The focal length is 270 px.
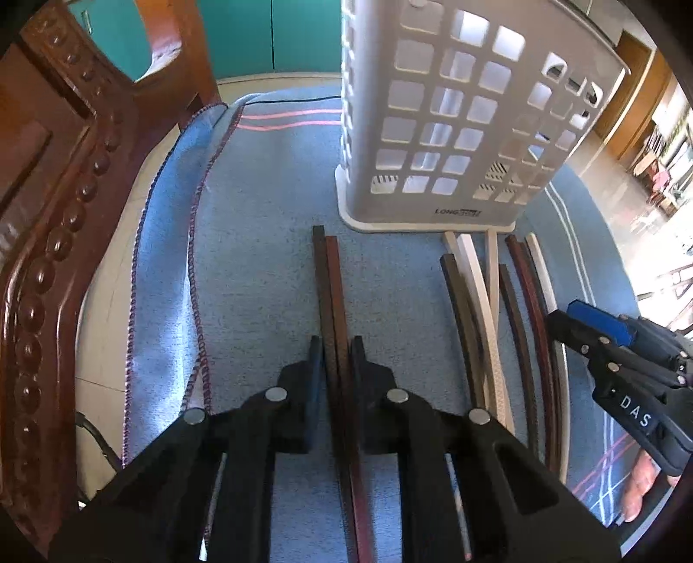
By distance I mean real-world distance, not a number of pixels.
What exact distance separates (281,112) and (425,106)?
15.4cm

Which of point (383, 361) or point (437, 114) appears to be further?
point (383, 361)

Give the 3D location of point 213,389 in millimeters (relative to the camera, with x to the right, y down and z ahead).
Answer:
(-56, 51, 107)

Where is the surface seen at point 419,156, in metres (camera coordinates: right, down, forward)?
(0.039, -0.057, 0.110)

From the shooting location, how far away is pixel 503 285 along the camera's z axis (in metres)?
0.144

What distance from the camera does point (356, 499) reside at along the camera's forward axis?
90 mm

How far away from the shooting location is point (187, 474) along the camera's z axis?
0.044 metres

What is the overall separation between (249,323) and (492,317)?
0.421 ft

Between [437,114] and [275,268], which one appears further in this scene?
[275,268]

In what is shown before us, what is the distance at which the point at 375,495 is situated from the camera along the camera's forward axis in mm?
94

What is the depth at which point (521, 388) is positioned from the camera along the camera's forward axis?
0.384 feet

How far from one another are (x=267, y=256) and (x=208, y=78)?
153 mm

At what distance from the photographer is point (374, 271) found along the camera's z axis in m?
0.145

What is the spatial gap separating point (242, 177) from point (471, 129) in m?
0.136

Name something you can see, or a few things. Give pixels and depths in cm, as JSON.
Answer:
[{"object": "white slotted holder", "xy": [438, 130], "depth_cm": 9.5}]

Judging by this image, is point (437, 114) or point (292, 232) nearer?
point (437, 114)

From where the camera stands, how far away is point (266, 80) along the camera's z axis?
3.494 feet

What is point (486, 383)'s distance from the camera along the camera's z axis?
11.3 cm
